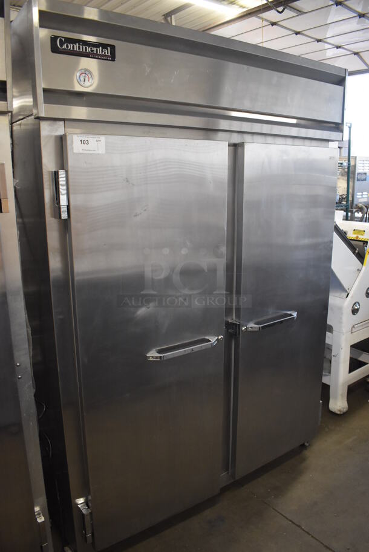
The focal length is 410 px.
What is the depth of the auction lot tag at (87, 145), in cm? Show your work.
Edge pixels: (72, 144), (105, 145)
True size: about 10.1 cm
Size in the image = sqrt((105 - 72)^2 + (145 - 144)^2) = 33 px
Depth = focal length * true size / size in the image = 410 * 10.1 / 33 = 125.5 cm
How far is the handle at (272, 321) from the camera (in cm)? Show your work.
Edge pixels: (241, 329), (297, 312)
True size: about 26.0 cm
Size in the image = sqrt((297 - 241)^2 + (329 - 312)^2) = 59 px
Depth = focal length * true size / size in the image = 410 * 26.0 / 59 = 180.7 cm
